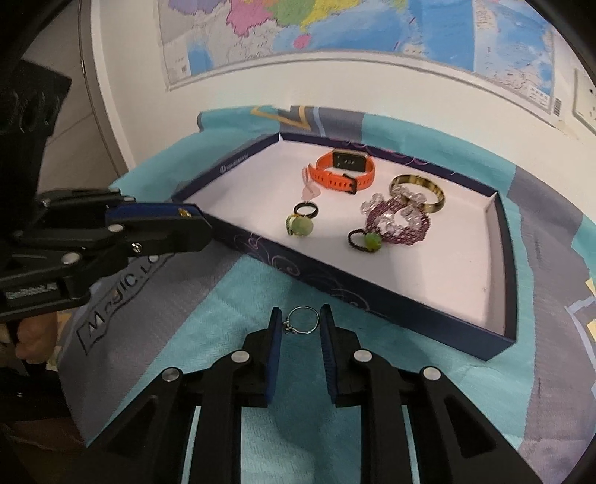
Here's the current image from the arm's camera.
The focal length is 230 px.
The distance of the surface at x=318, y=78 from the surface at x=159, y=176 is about 12.5 inches.
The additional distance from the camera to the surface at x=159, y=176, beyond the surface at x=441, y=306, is 7.1 inches.
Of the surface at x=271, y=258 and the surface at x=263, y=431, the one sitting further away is the surface at x=271, y=258.
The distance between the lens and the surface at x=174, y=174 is 12.0 inches.
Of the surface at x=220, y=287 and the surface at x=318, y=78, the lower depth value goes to the surface at x=220, y=287.
